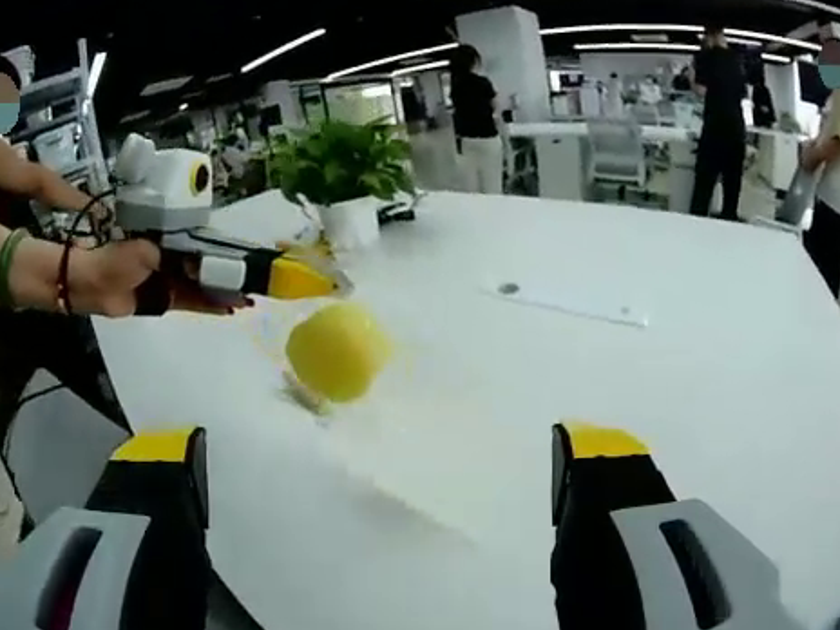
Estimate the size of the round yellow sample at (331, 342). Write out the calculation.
Real size ~ 7.0 cm
Opposite edges: (312, 316), (366, 389)
Apparent size = sqrt((366 - 312)**2 + (389 - 316)**2) = 91 px
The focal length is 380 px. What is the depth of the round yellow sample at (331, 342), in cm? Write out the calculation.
Depth = focal length * real size / apparent size = 380 * 7.0 / 91 = 29.2 cm
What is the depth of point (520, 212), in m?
1.032
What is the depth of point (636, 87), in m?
4.470
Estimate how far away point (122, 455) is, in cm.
7.7
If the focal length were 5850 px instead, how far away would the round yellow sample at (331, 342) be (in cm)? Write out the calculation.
Depth = focal length * real size / apparent size = 5850 * 7.0 / 91 = 450.0 cm
